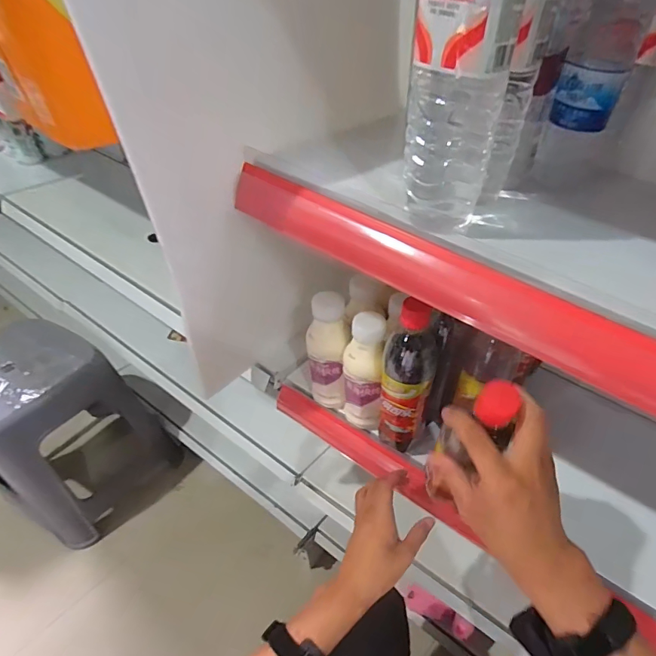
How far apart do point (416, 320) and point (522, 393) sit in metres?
0.16

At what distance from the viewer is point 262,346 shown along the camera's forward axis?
0.67 metres

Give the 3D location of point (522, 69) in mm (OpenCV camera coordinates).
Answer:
(152, -191, 339)

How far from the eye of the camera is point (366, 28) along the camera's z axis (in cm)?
49.6

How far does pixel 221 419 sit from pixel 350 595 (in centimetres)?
66.2

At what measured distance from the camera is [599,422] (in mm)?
583

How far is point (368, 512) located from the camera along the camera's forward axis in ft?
1.49

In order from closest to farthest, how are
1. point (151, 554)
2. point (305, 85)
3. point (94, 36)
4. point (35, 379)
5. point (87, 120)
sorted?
point (94, 36) → point (305, 85) → point (87, 120) → point (35, 379) → point (151, 554)

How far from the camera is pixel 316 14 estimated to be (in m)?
0.47

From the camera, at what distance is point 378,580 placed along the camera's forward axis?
0.40 m

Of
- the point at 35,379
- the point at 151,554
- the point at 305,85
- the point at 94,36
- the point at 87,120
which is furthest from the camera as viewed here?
the point at 151,554

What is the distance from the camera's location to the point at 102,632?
1.09 metres

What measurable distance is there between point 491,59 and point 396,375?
29.5cm

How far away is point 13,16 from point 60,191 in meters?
0.74

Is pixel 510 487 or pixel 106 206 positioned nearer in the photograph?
pixel 510 487

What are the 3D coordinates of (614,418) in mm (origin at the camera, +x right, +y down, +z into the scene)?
(431, 138, 565)

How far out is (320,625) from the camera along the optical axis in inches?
14.96

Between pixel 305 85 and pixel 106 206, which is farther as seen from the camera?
pixel 106 206

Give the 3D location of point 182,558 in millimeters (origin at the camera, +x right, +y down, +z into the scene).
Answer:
(-409, 676, 1207)

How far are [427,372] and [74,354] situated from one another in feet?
3.18

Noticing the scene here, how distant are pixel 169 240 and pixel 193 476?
42.67 inches

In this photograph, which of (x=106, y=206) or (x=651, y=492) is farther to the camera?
(x=106, y=206)

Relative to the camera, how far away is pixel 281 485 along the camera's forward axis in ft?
3.73
